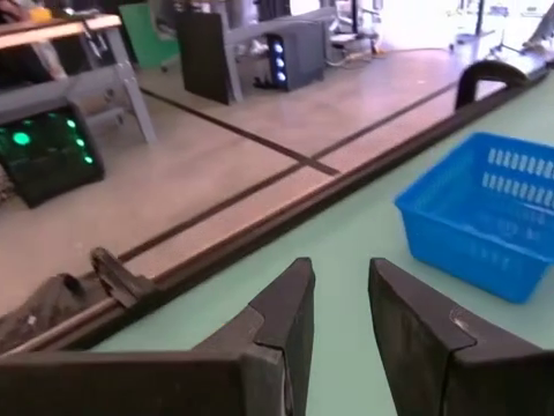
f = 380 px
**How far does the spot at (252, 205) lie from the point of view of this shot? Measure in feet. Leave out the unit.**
6.1

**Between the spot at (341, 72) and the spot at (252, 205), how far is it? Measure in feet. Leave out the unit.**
7.2

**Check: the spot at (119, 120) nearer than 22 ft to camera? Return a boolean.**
True

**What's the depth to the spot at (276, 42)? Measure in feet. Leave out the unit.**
9.8

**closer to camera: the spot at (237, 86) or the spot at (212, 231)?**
spot at (212, 231)

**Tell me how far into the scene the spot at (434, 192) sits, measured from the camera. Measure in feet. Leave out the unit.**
1.0

